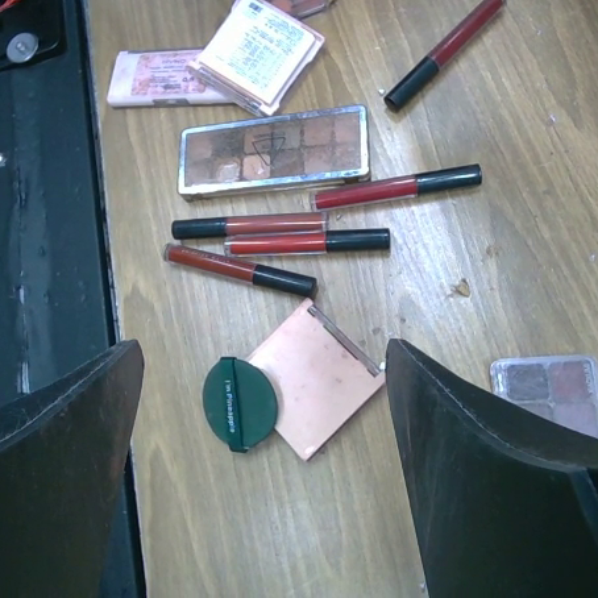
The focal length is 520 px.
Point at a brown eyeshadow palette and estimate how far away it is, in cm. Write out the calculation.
Pixel: (310, 149)
Edge pixels: (180, 165), (368, 142)
Span in pixels = sqrt((368 - 180)**2 + (165 - 142)**2) = 189 px
Actual span ~ 12.8 cm
Distance = focal length * actual span / span in pixels = 520 * 12.8 / 189 = 35.2 cm
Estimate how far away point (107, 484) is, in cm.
11.9
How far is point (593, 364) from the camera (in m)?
0.268
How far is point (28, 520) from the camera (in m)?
0.084
